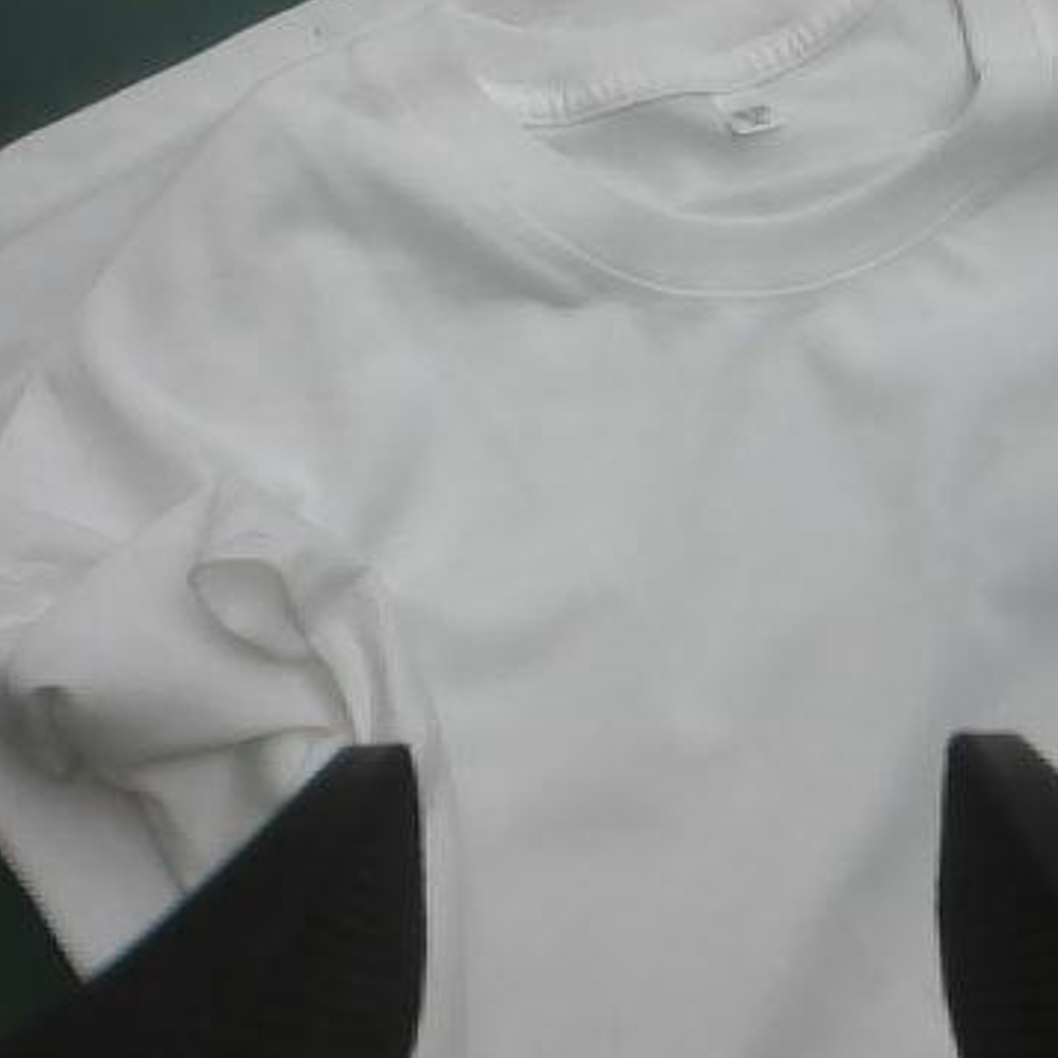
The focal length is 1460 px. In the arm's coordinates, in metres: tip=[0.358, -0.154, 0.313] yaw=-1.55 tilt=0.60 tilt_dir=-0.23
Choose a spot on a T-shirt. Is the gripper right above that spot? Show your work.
T-shirt: pixel (807, 374)
Where the gripper would land: (523, 811)
Gap right in the image: about 0.073 m
Gap up in the image: about 0.107 m
Image right, in the arm's axes = (cos(yaw), sin(yaw)) = (cos(-1.55), sin(-1.55)) = (0.021, -1.000)
Image up, in the arm's axes = (-sin(yaw), cos(yaw)) = (1.000, 0.021)
Move = gap right * image right + gap up * image up = 0.073 * (0.021, -1.000) + 0.107 * (1.000, 0.021) = (0.109, -0.071) m
Target = tip + move = (0.358, -0.154) + (0.109, -0.071) = (0.467, -0.225) m
Distance to move = sqrt(0.109^2 + (-0.071)^2) = 0.130 m
Lined up (within 0.02 m)? 0.130 >= 0.02, so no
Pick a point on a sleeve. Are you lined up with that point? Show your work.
Sleeve: pixel (146, 606)
Where the gripper would land: (523, 811)
Gap right in the image: about -0.083 m
Gap up in the image: about 0.048 m
Image right, in the arm's axes = (cos(yaw), sin(yaw)) = (cos(-1.55), sin(-1.55)) = (0.021, -1.000)
Image up, in the arm's axes = (-sin(yaw), cos(yaw)) = (1.000, 0.021)
Move = gap right * image right + gap up * image up = -0.083 * (0.021, -1.000) + 0.048 * (1.000, 0.021) = (0.046, 0.084) m
Target = tip + move = (0.358, -0.154) + (0.046, 0.084) = (0.404, -0.070) m
Distance to move = sqrt(0.046^2 + 0.084^2) = 0.096 m
Lined up (within 0.02 m)? 0.096 >= 0.02, so no
